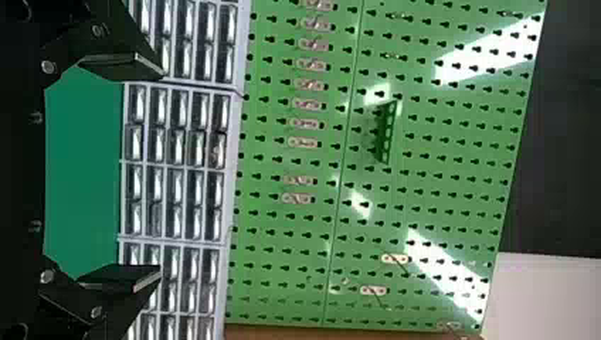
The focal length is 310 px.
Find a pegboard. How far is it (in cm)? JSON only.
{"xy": [389, 81], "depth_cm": 80.1}
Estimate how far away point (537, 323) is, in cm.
103.9
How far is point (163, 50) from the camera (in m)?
0.61
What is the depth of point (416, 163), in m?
0.84
